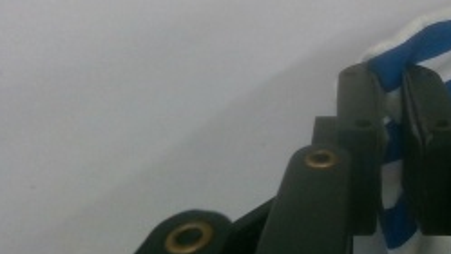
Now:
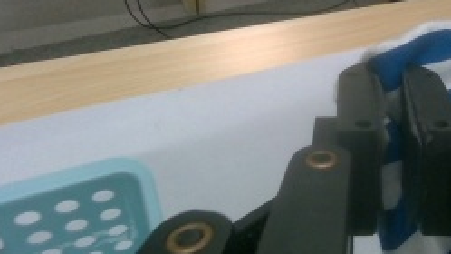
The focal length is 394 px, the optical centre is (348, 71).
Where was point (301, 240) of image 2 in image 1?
on the gripper
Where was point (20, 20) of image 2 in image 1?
out of view
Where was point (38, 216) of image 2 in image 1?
out of view
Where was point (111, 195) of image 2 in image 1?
out of view
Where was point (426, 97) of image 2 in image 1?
on the gripper
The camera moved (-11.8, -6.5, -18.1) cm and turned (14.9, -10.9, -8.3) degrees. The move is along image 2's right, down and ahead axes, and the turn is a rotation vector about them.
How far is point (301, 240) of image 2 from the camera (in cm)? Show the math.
Match in image 1: it moves with the camera, so can't triangulate
Depth ≈ 5.3 cm
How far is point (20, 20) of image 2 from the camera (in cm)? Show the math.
Match in image 1: out of view, so can't triangulate
Depth ≈ 125.5 cm
